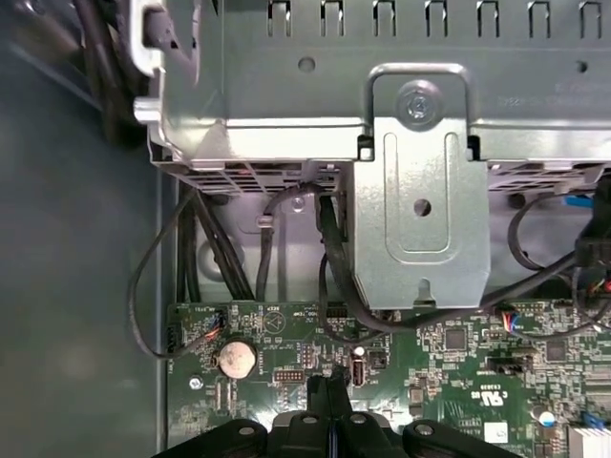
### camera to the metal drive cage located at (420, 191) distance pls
5.3 inches

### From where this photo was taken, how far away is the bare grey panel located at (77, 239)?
5.0 inches

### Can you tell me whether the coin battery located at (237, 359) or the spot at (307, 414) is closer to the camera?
The spot at (307, 414)

